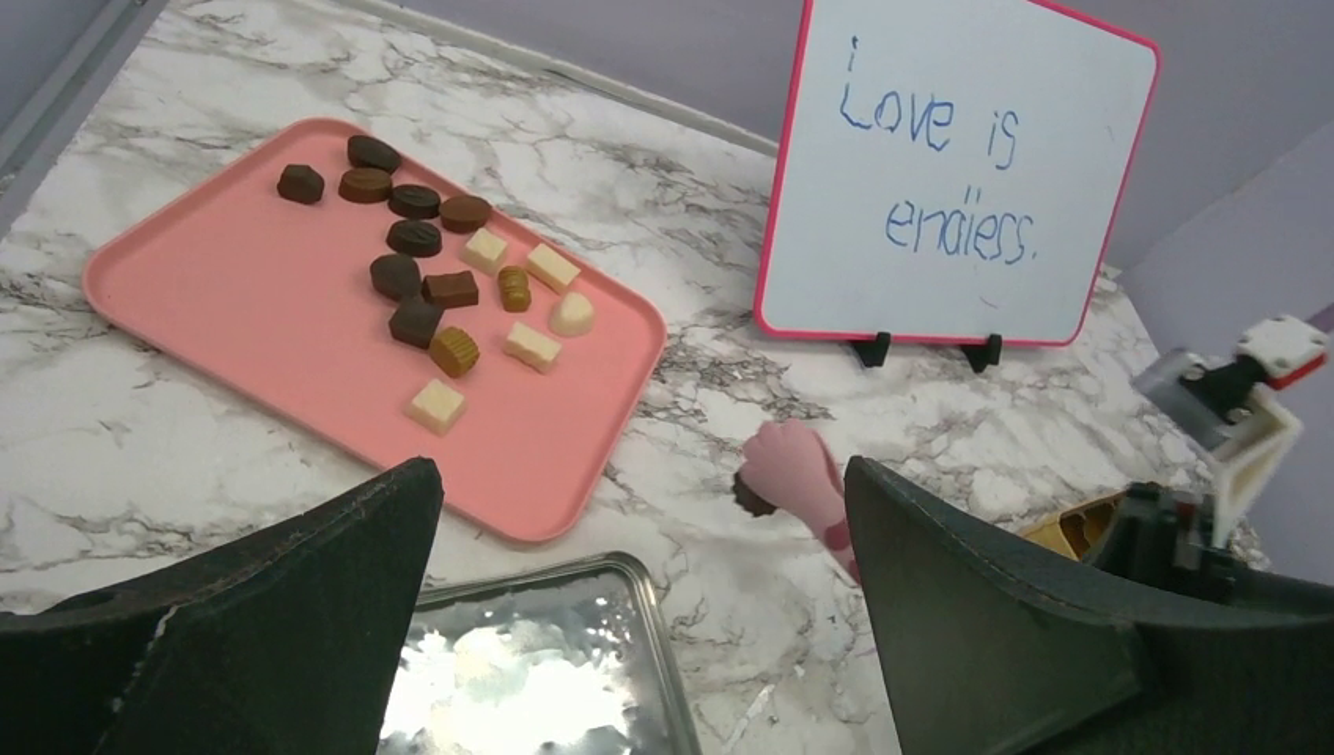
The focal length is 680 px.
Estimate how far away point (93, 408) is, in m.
0.343
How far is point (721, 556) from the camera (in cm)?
45.0
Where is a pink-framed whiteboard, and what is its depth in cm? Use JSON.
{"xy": [969, 101], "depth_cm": 56.6}
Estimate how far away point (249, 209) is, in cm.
43.7
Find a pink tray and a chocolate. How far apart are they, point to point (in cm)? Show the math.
Pink tray: at (233, 279), depth ≈ 40.8 cm
Chocolate: at (373, 153), depth ≈ 48.4 cm
Gap across the image ≈ 11.4 cm
Depth gap = 48.4 - 40.8 = 7.6 cm
Distance = √(gap across the image² + depth gap²) = √(11.4² + 7.6²) = 13.7 cm
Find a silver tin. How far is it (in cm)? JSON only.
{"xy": [540, 675], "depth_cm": 36.2}
